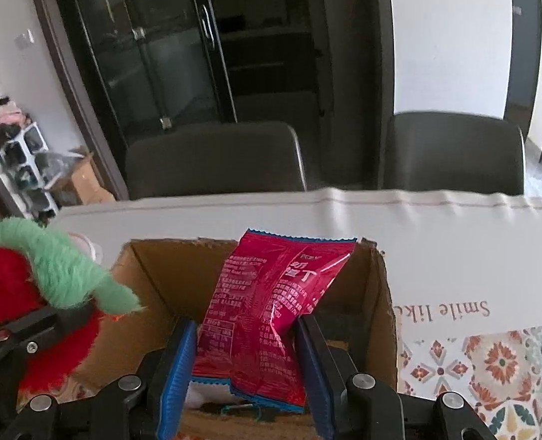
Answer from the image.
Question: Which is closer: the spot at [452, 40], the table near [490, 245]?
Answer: Looking at the spot at [452, 40] and the table near [490, 245], the camera sits closer to the table near [490, 245].

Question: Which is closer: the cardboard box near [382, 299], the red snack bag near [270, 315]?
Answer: Looking at the cardboard box near [382, 299] and the red snack bag near [270, 315], the camera sits closer to the red snack bag.

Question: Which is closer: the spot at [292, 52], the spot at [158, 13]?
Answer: Looking at the spot at [292, 52] and the spot at [158, 13], the camera sits closer to the spot at [158, 13].

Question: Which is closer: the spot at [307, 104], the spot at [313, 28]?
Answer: Looking at the spot at [307, 104] and the spot at [313, 28], the camera sits closer to the spot at [313, 28].

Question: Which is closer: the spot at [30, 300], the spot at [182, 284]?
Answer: Looking at the spot at [30, 300] and the spot at [182, 284], the camera sits closer to the spot at [30, 300].

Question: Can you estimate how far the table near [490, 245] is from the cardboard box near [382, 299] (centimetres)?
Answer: The table near [490, 245] lies at a distance from the cardboard box near [382, 299] of about 33.9 cm.

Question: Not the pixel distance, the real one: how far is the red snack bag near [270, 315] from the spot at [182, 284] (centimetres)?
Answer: The spot at [182, 284] lies at a distance from the red snack bag near [270, 315] of about 22.6 cm.

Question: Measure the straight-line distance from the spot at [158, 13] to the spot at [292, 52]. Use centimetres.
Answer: The spot at [158, 13] and the spot at [292, 52] are 191.7 cm apart.

